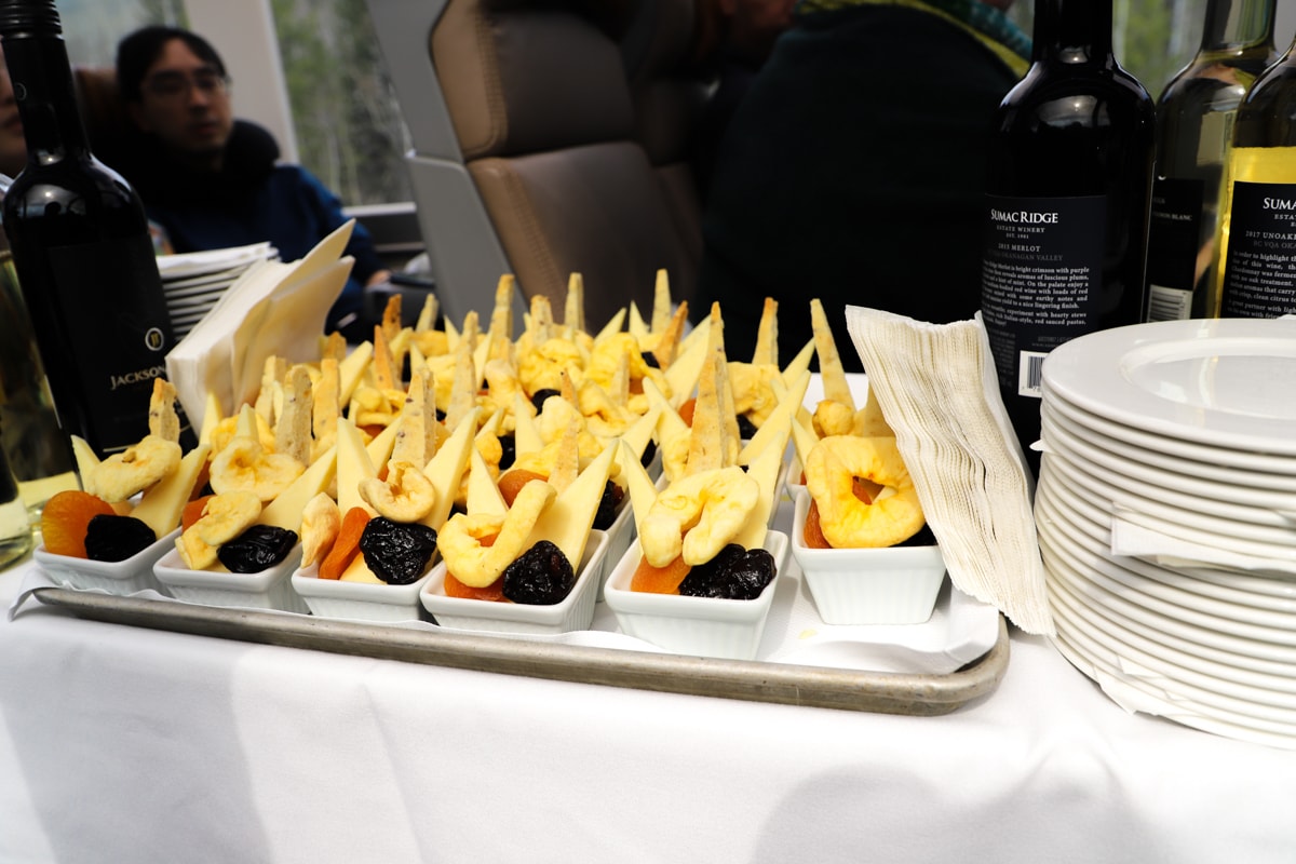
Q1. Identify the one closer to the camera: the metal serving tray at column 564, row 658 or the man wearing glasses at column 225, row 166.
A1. the metal serving tray

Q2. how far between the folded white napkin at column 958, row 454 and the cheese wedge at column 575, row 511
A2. 6.4 inches

